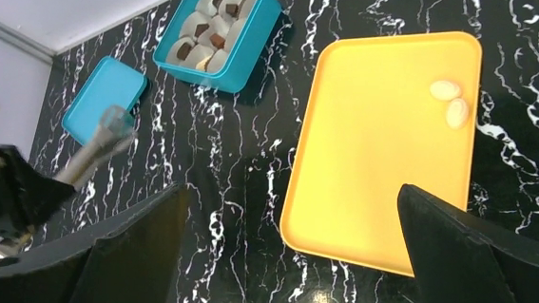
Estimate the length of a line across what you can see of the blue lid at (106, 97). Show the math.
Physical size ≈ 18.9 cm
Edges: (78, 140), (128, 66)
Size in the image = √((128 - 78)² + (140 - 66)²) = 89 px
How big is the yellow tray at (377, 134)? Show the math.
Physical size ≈ 30.8 cm
Edges: (361, 264), (414, 35)
Size in the image = √((414 - 361)² + (264 - 35)²) = 235 px
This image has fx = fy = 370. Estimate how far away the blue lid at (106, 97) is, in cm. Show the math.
Distance = focal length · physical size / size in the image = 370 · 18.9 / 89 = 78.6 cm
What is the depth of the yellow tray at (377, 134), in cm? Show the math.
Distance = focal length · physical size / size in the image = 370 · 30.8 / 235 = 48.5 cm
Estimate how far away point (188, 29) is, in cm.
70.5
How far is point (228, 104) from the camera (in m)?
0.625
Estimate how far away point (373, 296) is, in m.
0.421
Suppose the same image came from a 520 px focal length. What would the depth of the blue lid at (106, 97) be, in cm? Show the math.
Distance = focal length · physical size / size in the image = 520 · 18.9 / 89 = 110.4 cm
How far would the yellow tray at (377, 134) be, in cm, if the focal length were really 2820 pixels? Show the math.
Distance = focal length · physical size / size in the image = 2820 · 30.8 / 235 = 369.6 cm
